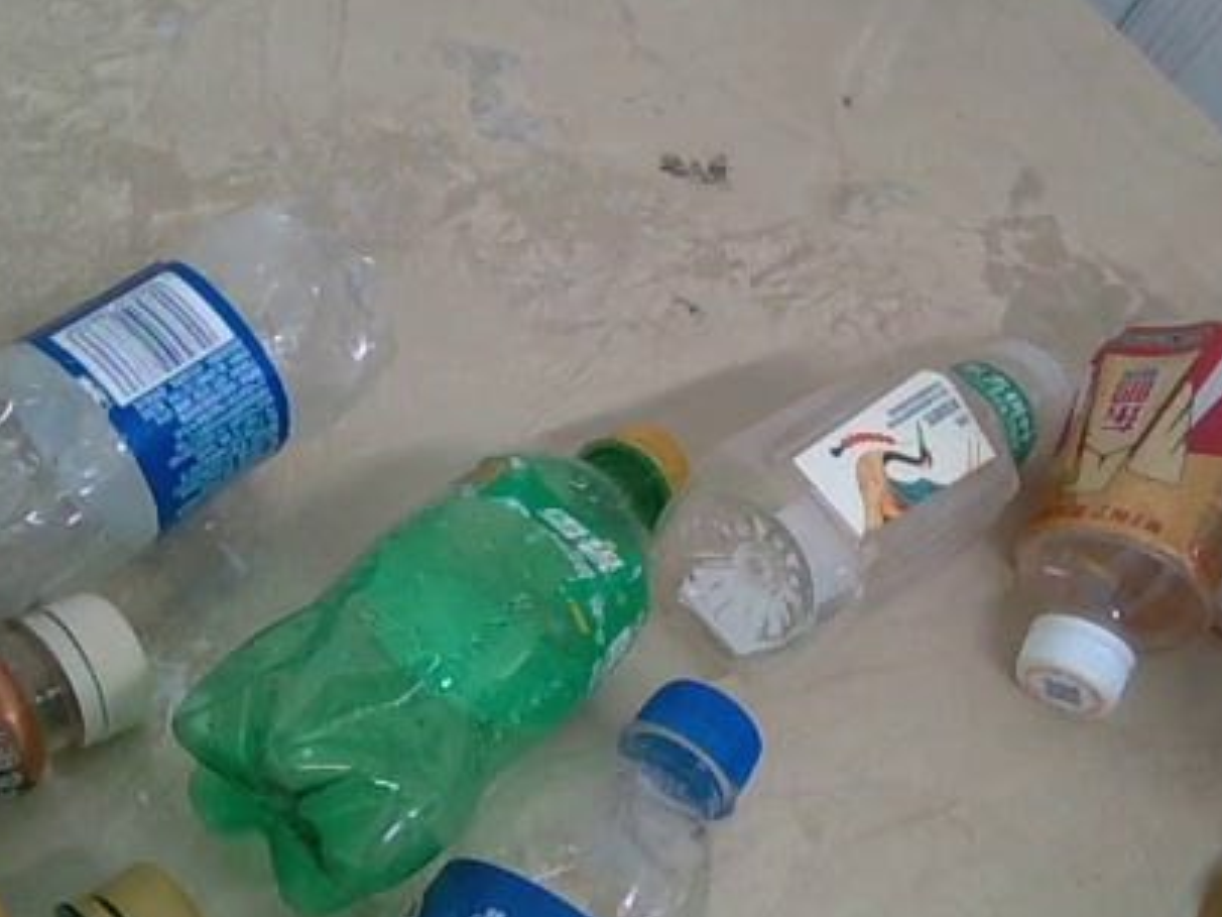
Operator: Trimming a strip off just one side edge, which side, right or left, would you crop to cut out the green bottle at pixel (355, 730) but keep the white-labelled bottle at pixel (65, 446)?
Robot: Right.
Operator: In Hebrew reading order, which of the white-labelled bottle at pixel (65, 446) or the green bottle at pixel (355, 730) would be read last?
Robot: The white-labelled bottle.
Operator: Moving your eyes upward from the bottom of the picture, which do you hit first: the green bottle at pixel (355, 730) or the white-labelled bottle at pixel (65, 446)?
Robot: The green bottle.
